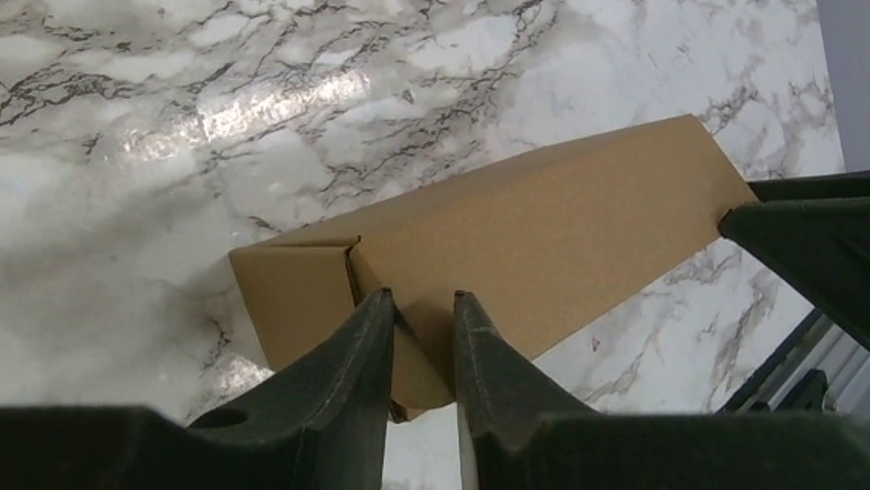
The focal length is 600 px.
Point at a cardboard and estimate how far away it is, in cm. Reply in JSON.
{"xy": [557, 231], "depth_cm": 18.5}
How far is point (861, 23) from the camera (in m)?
0.580
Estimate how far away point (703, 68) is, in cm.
43.8
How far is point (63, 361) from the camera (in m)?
0.194
